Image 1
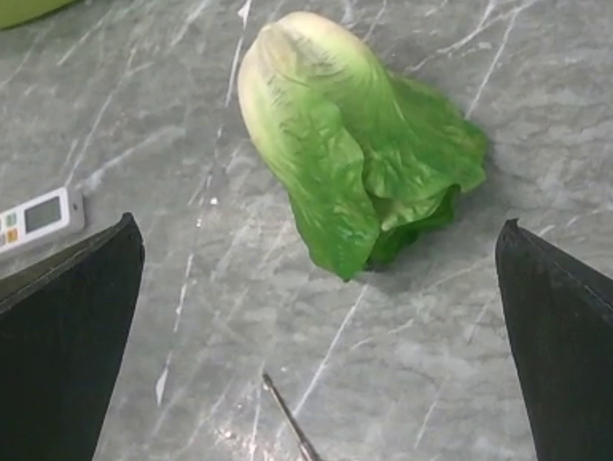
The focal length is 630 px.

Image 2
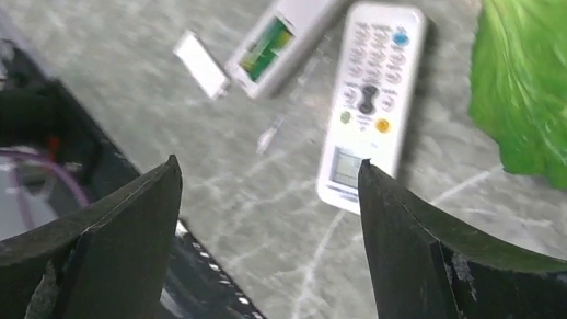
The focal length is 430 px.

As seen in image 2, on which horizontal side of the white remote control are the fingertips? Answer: Left
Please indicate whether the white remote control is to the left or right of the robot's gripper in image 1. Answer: Left
